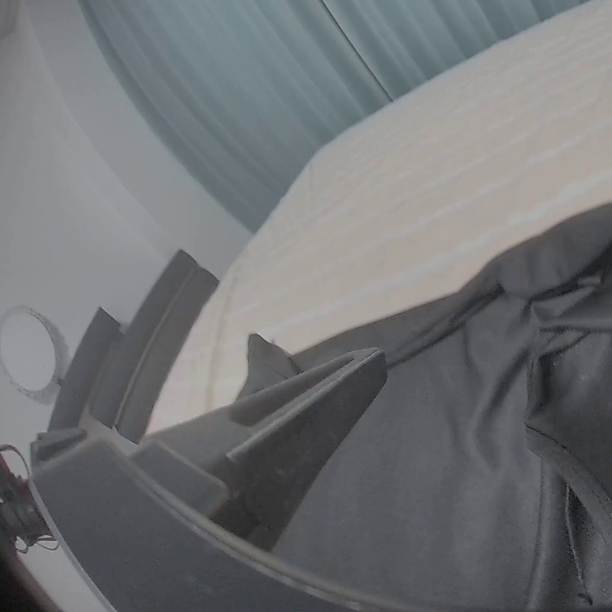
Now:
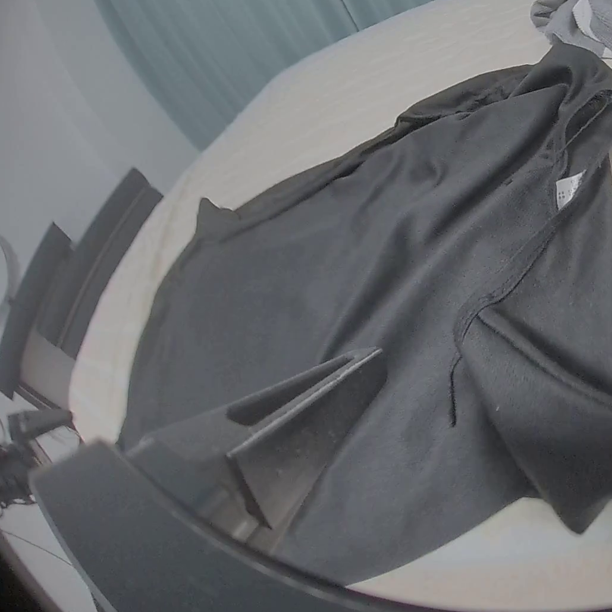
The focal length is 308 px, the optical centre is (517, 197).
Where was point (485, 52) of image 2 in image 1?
[571, 131]
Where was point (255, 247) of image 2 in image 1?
hidden
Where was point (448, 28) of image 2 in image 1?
[504, 95]
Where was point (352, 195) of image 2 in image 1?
[461, 387]
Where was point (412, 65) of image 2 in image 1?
[476, 150]
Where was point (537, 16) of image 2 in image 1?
out of view
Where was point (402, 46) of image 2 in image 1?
[454, 122]
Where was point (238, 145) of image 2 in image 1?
[283, 247]
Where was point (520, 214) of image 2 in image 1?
out of view
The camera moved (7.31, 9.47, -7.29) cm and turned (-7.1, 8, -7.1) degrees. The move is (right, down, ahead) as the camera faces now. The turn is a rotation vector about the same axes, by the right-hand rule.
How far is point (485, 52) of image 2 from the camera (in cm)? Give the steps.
Match in image 1: (571, 131)
Lens distortion: too large to triangulate
Depth by eye: about 41.8 cm
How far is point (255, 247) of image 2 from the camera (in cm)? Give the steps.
Match in image 1: hidden, so can't triangulate
Depth by eye: about 25.5 cm
